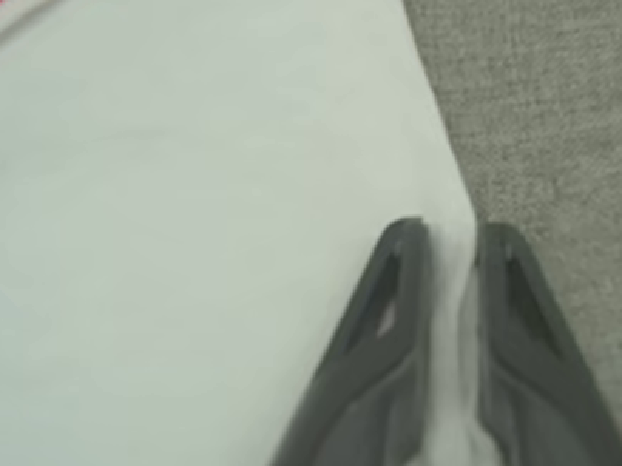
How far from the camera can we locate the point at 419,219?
9.6 centimetres

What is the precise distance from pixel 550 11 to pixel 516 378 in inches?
2.61

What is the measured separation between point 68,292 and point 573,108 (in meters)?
0.072

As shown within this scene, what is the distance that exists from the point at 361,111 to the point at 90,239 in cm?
4.0

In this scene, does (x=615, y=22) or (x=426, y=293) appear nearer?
(x=426, y=293)

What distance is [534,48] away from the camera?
11.2 centimetres

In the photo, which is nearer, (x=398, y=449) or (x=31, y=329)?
(x=398, y=449)

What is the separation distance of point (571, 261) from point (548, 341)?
0.70 inches

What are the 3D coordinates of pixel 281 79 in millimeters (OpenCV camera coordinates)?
(-4, -23, 112)

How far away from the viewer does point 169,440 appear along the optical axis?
9.0cm

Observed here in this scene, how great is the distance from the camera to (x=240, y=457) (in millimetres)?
86

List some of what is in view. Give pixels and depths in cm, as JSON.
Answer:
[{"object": "white sleeve", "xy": [449, 366], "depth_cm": 8.6}]

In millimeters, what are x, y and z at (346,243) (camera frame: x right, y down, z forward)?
(5, 1, 98)

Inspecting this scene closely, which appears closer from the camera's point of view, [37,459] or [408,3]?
[37,459]

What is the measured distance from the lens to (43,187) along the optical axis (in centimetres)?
10.9

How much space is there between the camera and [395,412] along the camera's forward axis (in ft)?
0.251

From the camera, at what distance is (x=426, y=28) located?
4.65 inches

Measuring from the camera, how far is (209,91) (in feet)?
0.371
